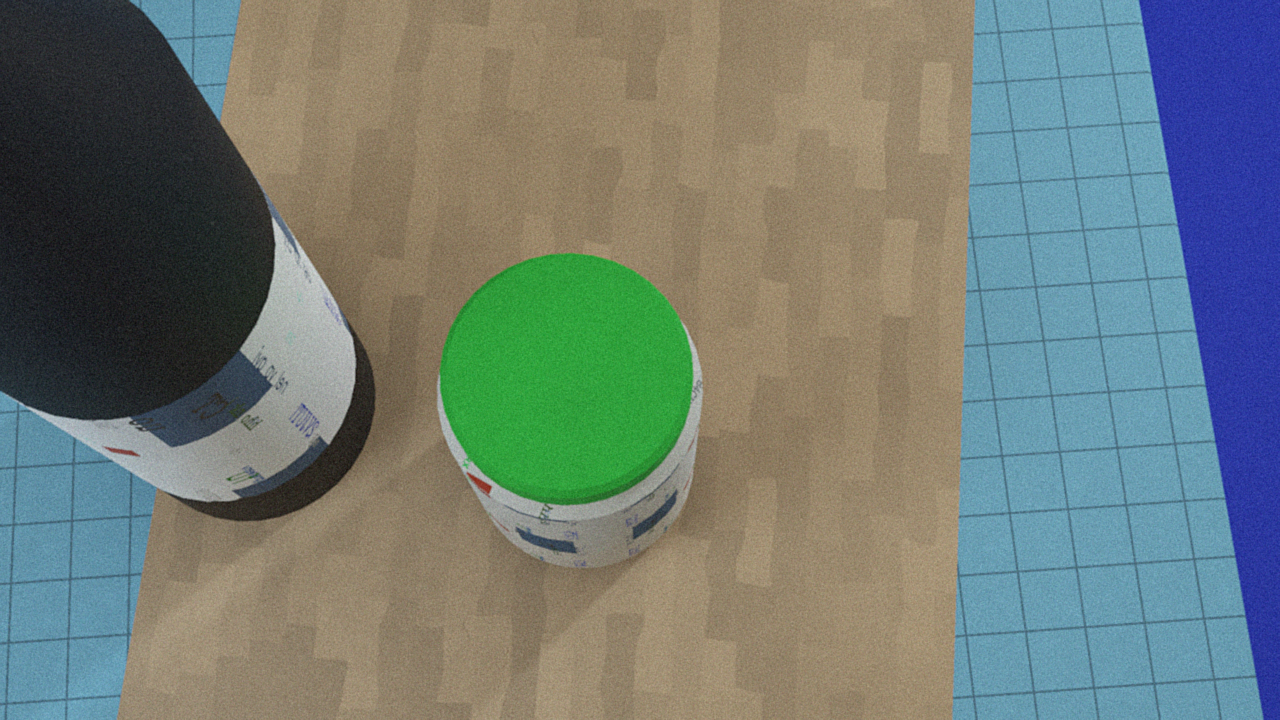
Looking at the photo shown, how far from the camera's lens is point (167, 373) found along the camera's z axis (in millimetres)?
383

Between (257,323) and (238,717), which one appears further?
(238,717)

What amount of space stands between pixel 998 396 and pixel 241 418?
0.27m

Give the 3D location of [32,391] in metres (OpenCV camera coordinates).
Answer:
(-0.146, 0.008, 0.373)

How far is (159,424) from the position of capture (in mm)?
412

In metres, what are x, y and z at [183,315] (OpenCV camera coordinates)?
(-0.108, -0.011, 0.365)

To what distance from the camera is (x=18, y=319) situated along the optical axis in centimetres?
32.4

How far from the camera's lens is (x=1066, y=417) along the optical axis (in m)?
0.56

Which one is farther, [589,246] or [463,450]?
[589,246]

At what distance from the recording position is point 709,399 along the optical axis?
560mm

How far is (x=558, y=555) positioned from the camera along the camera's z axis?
0.51m

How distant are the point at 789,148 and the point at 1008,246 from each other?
9.0 centimetres

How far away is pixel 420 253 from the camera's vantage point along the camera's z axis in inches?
22.69

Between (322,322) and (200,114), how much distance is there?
0.427 feet

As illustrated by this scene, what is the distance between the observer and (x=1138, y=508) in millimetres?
549

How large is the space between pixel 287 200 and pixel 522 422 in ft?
0.65

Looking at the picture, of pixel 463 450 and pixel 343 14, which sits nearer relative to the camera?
pixel 463 450
